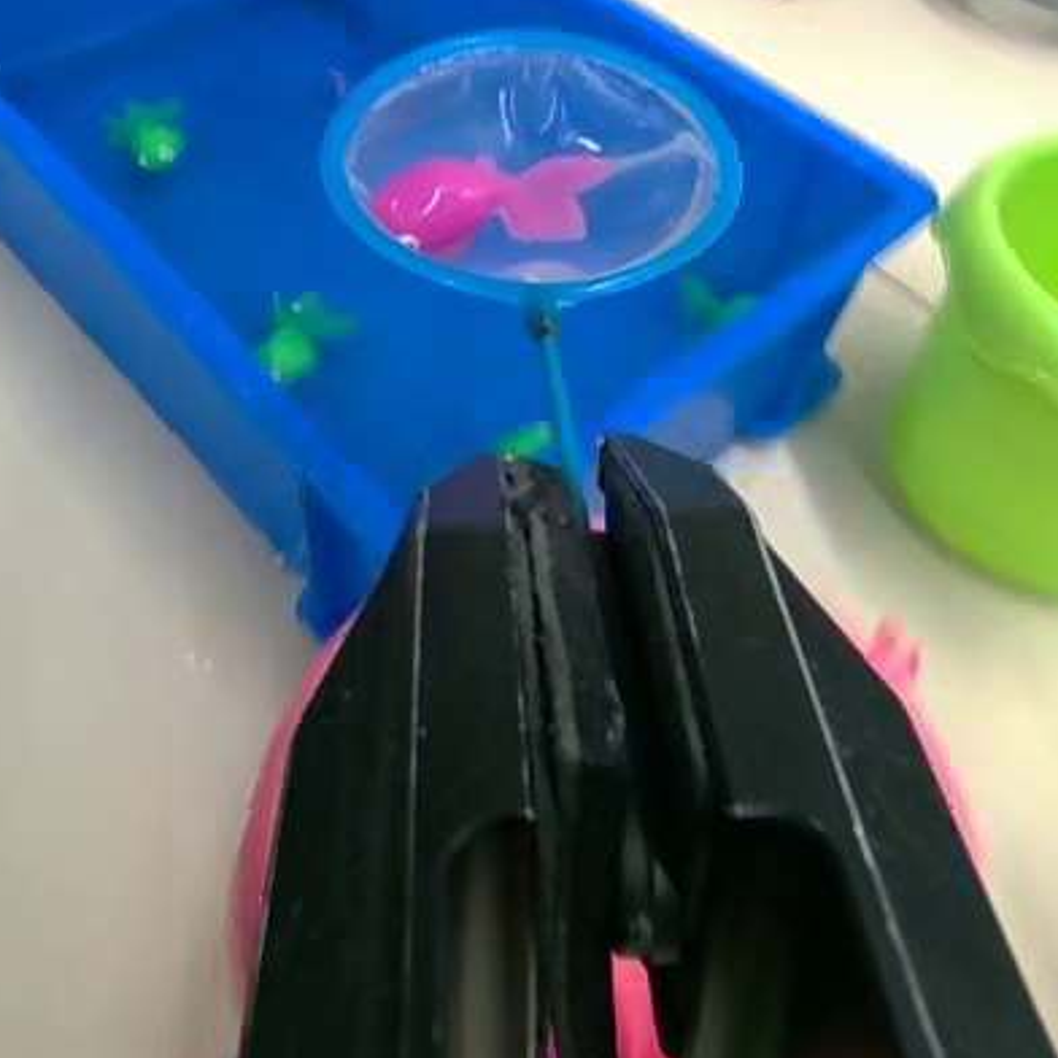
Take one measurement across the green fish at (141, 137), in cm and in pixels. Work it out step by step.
True size ≈ 2.7 cm
Edges: (109, 140), (184, 135)
Size in the image = √((184 - 109)² + (140 - 135)²) = 75 px
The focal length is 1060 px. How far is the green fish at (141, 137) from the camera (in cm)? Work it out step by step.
Distance = focal length · true size / size in the image = 1060 · 2.7 / 75 = 38.2 cm
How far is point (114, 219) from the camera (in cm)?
25.5
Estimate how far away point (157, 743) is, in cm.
24.4
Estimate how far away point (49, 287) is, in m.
0.32
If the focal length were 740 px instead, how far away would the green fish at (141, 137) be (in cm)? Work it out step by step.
Distance = focal length · true size / size in the image = 740 · 2.7 / 75 = 26.6 cm
